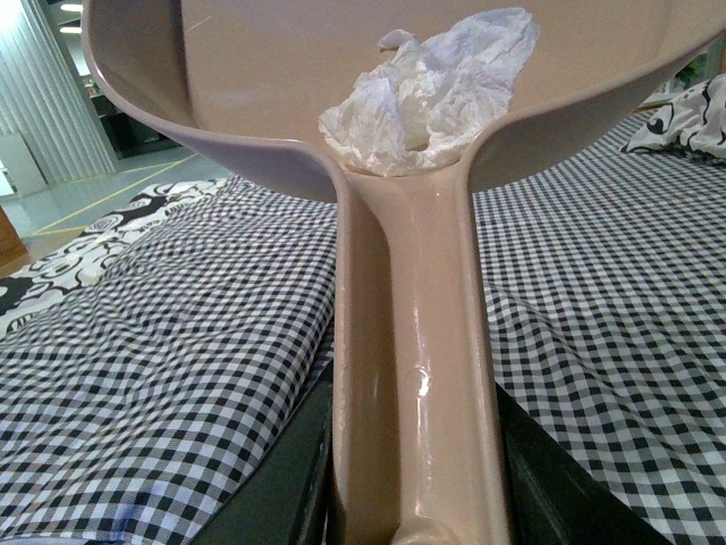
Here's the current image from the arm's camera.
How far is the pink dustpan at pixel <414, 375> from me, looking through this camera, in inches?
3.6 inches or so.
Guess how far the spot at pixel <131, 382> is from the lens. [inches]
That's 20.9 inches.
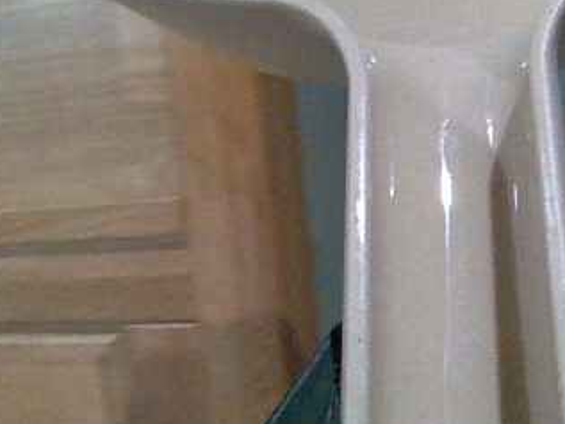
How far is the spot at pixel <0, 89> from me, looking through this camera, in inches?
15.2 inches or so.
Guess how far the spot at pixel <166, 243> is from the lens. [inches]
That's 14.3 inches.
